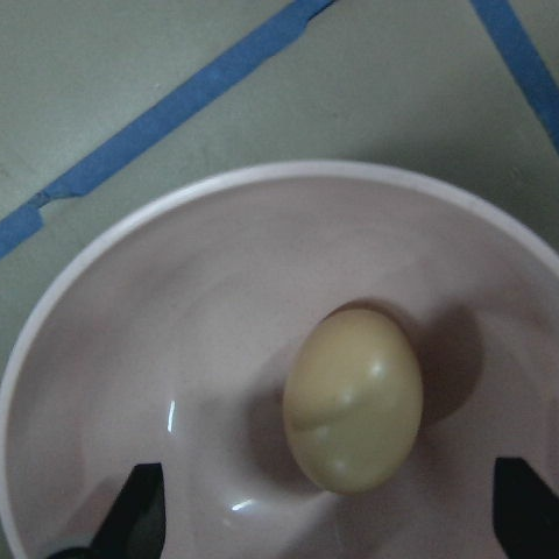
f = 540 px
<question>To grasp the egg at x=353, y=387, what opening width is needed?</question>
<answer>4.2 centimetres</answer>
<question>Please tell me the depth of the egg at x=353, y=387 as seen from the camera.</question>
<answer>15.9 centimetres</answer>
